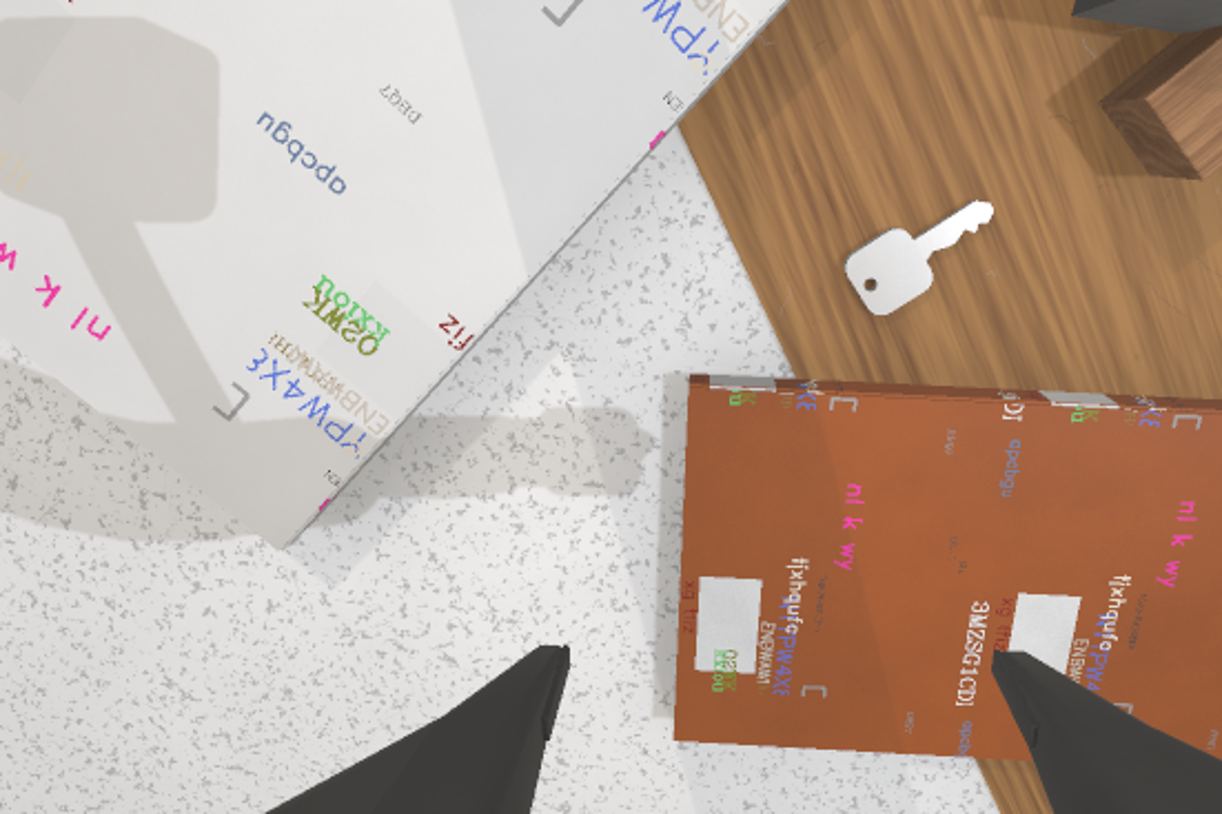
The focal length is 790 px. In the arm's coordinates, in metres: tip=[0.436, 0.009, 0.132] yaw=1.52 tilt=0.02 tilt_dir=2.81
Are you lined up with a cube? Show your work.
Cube: at (1198, 103)
Spot straight below the gripper: (753, 439)
Offset right in the picture ≈ 0.109 m
Offset up in the picture ≈ 0.096 m
Picture right, in the arm's axes = (cos(yaw), sin(yaw)) = (cos(1.52), sin(1.52)) = (0.051, 0.999)
Picture up, in the arm's axes = (-sin(yaw), cos(yaw)) = (-0.999, 0.051)
Move = offset right × picture right + offset up × picture up = 0.109 × (0.051, 0.999) + 0.096 × (-0.999, 0.051) = (-0.090, 0.114) m
Target = tip + move = (0.436, 0.009) + (-0.090, 0.114) = (0.346, 0.123) m
Distance to move = √((-0.090)² + 0.114²) = 0.145 m
Lined up (within 0.02 m)? 0.145 ≥ 0.02, so no
